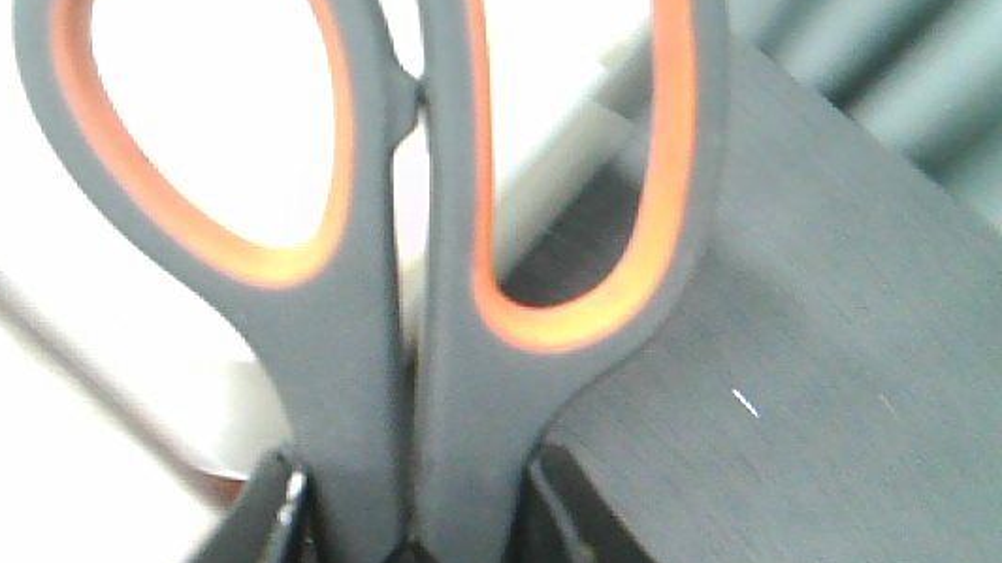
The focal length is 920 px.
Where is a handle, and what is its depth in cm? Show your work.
Position in the image: (313, 304)
Edge pixels: (164, 268), (415, 111)
Span in the image = √((415 - 164)² + (268 - 111)²) = 296 px
Actual span ≈ 3.4 cm
Distance = focal length × actual span / span in the image = 920 × 3.4 / 296 = 10.6 cm
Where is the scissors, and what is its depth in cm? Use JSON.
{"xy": [413, 467], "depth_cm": 10.6}
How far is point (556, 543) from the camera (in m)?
0.09
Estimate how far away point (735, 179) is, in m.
0.57
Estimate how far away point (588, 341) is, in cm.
10.0
